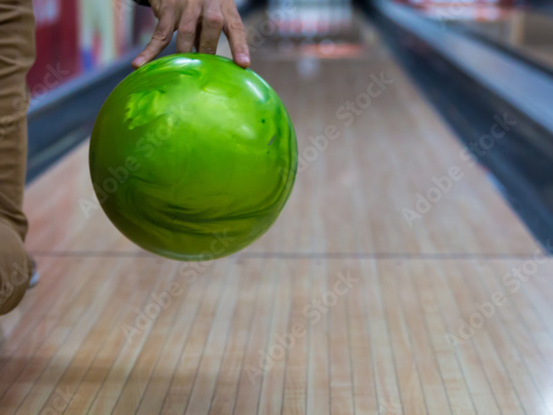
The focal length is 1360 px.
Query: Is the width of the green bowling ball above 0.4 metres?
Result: no
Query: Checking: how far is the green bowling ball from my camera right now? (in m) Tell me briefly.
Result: The green bowling ball sits about 1.4 metres away.
